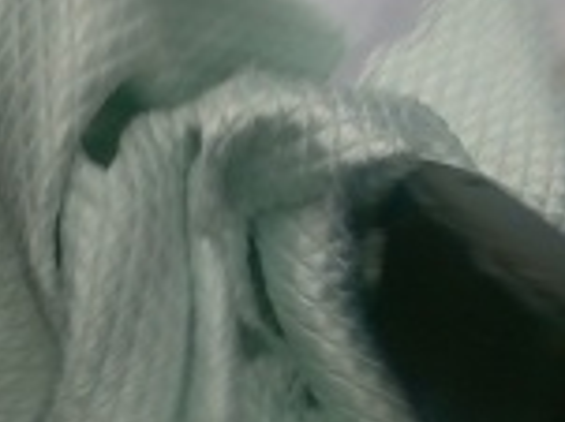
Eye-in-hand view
[request] Quick one: depth of the cloth near (136,323)?
[reply] about 3.3 in
[request] What's the distance from my viewpoint to the spot at (80,196)?
[reply] about 3.2 in
[request] Please identify which of the spot at (5,330) and the spot at (559,50) is nearest the camera.
[reply] the spot at (5,330)
[request] How far off is the spot at (84,401) from whoever took this picture?
[reply] about 3.1 in
[request] What distance separates the spot at (420,274) from the camera?
[reply] about 3.5 in
